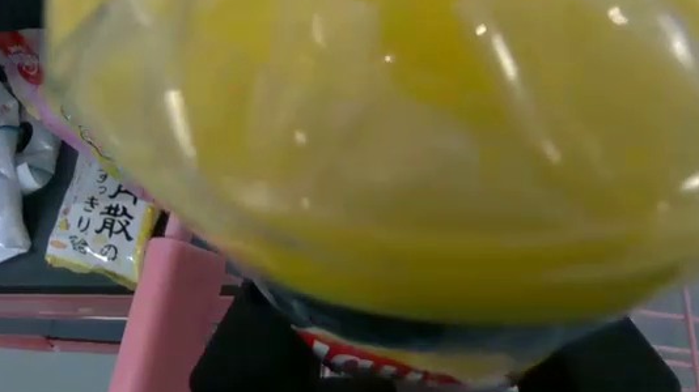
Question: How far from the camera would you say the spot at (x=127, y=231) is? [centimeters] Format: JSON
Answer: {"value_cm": 43.3}

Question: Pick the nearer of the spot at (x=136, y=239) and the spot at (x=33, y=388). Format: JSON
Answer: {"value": "spot at (x=136, y=239)"}

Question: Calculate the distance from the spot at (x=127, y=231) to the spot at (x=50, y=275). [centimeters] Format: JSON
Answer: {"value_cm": 12.1}

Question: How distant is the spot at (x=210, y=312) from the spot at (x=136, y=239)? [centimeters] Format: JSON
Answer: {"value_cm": 31.4}

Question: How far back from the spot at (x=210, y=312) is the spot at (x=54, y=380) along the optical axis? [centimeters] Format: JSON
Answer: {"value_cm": 87.7}

